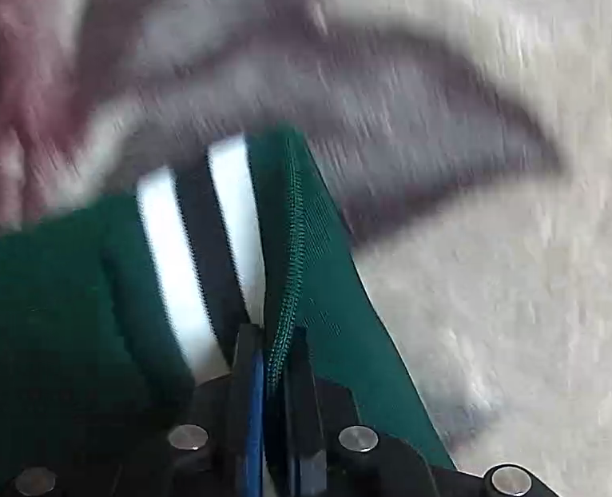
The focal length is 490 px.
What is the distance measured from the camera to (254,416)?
8.1cm

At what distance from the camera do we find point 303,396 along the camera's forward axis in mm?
86

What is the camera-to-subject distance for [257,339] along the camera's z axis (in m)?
0.107

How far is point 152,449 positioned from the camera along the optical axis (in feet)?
0.231

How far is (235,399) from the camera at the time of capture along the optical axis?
0.275 ft

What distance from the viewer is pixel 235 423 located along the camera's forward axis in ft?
0.257

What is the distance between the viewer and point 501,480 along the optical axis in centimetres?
6.3

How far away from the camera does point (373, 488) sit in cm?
6.6
